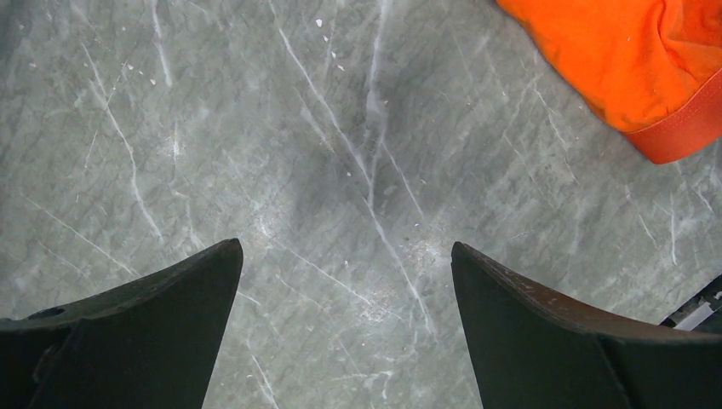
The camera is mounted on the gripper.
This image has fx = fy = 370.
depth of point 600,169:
24.7 cm
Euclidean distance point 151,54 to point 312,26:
10.3 cm
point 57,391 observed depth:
6.1 cm
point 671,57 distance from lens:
20.2 cm
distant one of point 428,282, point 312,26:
point 428,282
